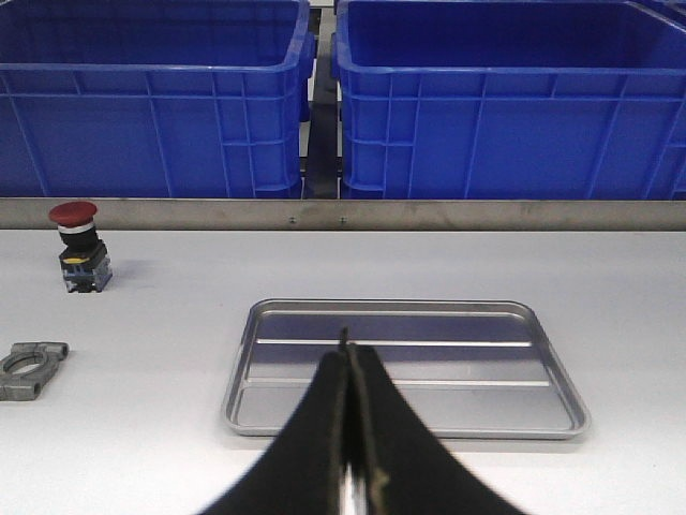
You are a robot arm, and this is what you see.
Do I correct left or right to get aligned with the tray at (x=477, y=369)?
My answer: right.
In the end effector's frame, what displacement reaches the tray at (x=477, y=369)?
Move 98 millimeters right, 148 millimeters down and 228 millimeters forward.
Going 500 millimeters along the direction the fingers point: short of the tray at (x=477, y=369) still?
No
